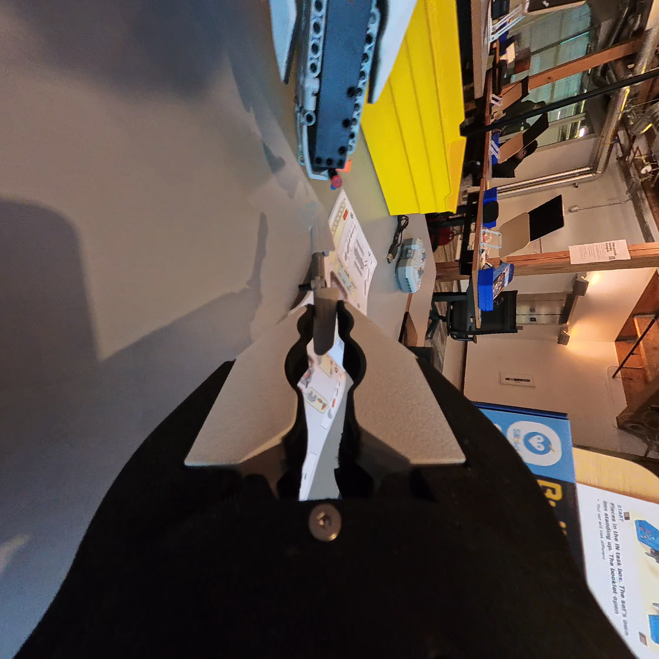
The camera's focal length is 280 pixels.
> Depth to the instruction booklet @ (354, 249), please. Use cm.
35.4
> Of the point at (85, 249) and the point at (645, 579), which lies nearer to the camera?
point at (85, 249)
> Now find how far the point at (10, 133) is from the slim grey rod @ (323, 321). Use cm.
14.5
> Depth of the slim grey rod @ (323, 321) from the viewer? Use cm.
14.4
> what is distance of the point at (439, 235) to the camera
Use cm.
333.6
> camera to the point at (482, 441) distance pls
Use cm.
6.8
